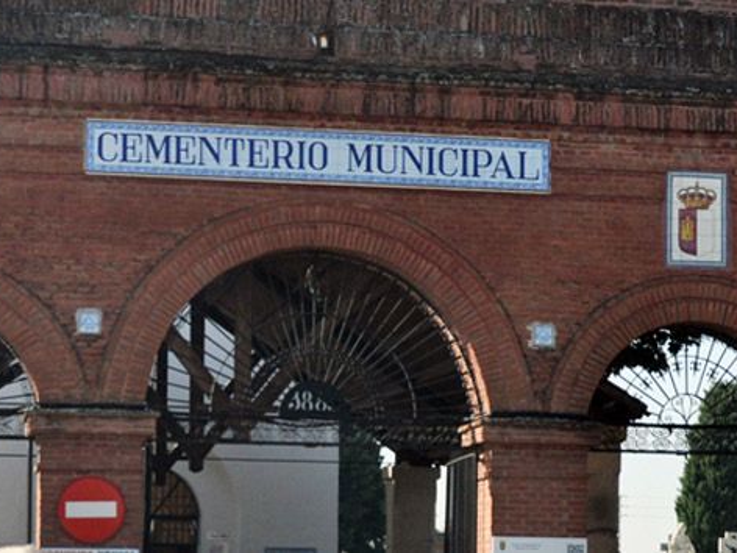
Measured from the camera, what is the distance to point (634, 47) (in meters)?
21.8

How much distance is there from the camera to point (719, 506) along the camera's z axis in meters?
55.7

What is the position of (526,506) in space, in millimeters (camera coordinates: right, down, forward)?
(1407, 2045, 21206)

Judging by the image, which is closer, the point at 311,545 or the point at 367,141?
the point at 367,141

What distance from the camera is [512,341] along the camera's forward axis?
21.3 meters

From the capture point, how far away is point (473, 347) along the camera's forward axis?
2128 centimetres

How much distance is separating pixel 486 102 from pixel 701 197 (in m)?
2.19

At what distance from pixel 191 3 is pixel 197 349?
11.5 ft

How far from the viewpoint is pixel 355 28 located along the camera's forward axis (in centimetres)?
2130

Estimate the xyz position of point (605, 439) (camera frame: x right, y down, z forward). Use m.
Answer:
(2.37, 1.64, 23.97)

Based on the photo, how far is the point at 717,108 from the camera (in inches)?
855

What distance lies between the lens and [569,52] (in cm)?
2166

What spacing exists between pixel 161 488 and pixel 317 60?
43.6 feet

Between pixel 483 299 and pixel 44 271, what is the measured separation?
3893 mm

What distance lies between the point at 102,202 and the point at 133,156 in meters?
0.48

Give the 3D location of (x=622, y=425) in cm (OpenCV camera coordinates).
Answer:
(241, 142, 2272)

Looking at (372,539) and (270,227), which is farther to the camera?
(372,539)

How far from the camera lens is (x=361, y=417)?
21688 mm

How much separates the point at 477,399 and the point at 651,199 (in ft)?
7.93

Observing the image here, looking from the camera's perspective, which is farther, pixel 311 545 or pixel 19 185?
pixel 311 545

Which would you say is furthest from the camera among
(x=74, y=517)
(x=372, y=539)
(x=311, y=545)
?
(x=372, y=539)

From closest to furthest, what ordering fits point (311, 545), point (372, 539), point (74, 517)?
point (74, 517) < point (311, 545) < point (372, 539)

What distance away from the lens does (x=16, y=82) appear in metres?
20.5
